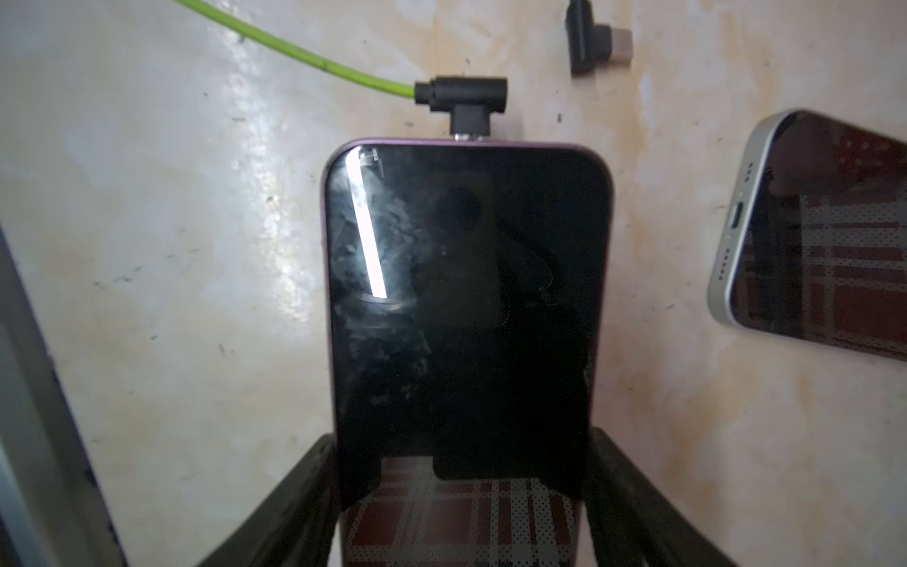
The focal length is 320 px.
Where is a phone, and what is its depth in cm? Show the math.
Position in the image: (455, 479)
Endpoints: (331, 351), (594, 355)
Size in the image = √((594 − 331)² + (355 − 351)²) = 263 px
Physical size ≈ 7.0 cm
Depth = focal length × physical size / size in the image = 320 × 7.0 / 263 = 8.5 cm
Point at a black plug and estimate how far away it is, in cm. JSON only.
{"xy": [600, 44], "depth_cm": 10.2}
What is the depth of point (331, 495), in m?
0.088
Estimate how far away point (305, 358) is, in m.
0.104
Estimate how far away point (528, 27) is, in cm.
10.0
